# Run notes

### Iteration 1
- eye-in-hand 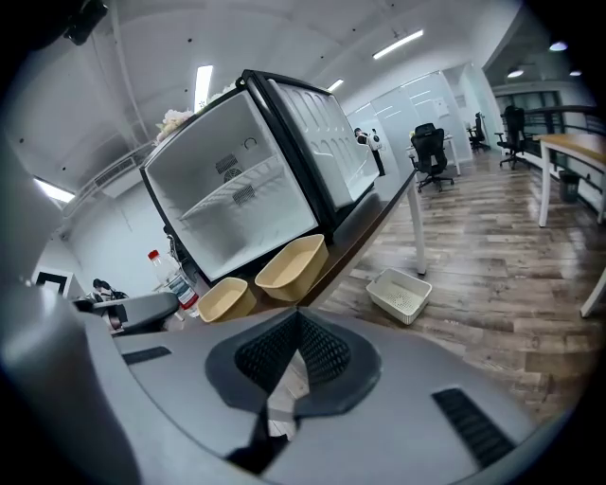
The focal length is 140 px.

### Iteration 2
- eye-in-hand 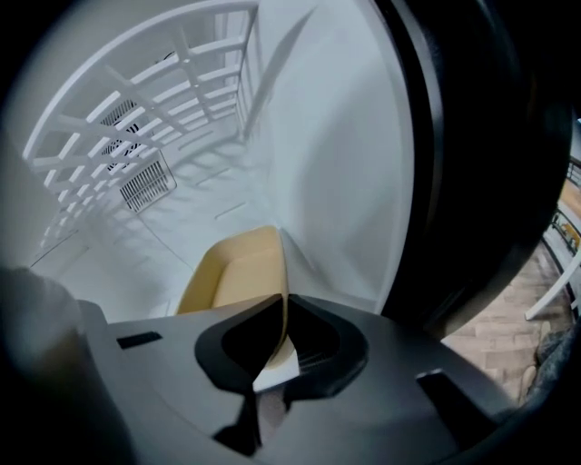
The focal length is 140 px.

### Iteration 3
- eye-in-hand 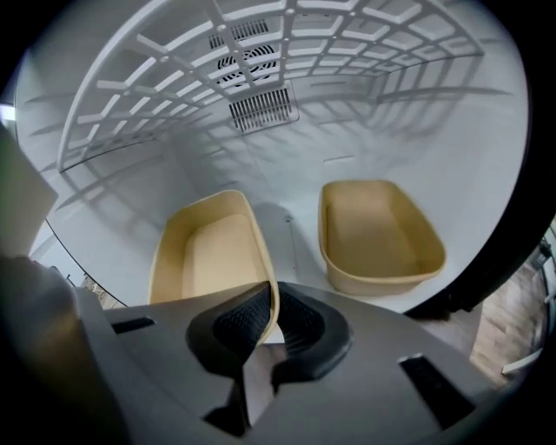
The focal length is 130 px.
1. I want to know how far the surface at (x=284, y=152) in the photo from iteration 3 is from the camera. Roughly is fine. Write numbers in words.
twenty centimetres
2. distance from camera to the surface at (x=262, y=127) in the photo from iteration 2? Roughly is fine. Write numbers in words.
nine centimetres
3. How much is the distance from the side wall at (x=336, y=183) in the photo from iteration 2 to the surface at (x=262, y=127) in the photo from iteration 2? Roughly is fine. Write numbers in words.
eight centimetres
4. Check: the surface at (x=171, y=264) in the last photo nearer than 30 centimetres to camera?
yes
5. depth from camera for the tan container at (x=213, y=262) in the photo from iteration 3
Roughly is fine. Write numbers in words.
fourteen centimetres
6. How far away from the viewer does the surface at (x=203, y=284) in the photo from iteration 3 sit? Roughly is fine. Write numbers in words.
thirteen centimetres
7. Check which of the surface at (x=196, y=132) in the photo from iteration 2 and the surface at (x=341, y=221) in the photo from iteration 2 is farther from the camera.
the surface at (x=196, y=132) in the photo from iteration 2
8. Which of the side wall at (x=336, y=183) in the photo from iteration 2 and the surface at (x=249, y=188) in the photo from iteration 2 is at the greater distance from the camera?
the surface at (x=249, y=188) in the photo from iteration 2
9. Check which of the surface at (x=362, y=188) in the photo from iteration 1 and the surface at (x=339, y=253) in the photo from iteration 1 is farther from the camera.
the surface at (x=362, y=188) in the photo from iteration 1
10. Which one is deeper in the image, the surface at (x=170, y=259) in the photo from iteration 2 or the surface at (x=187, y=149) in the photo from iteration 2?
the surface at (x=170, y=259) in the photo from iteration 2
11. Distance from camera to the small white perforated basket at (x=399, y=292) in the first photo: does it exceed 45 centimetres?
yes
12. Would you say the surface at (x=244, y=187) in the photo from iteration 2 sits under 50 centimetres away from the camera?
yes
